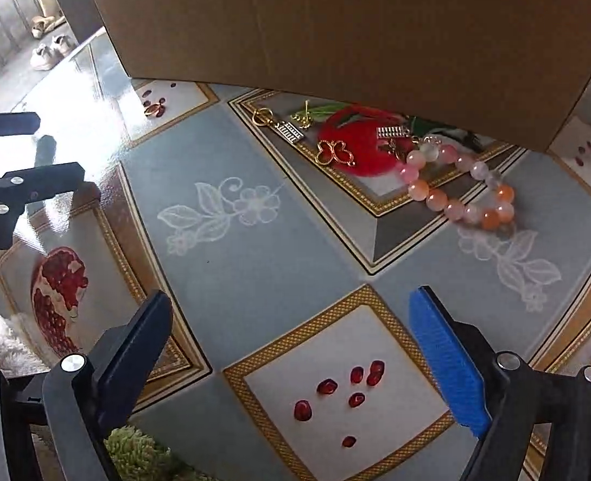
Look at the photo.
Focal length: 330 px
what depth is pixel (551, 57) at 0.100 m
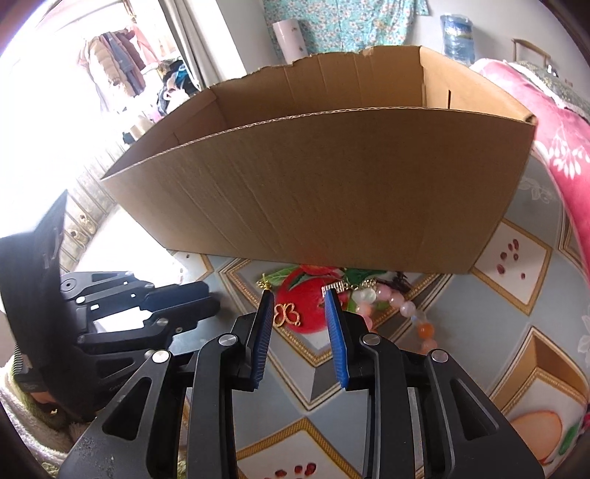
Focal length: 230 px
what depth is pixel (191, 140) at 0.251 m
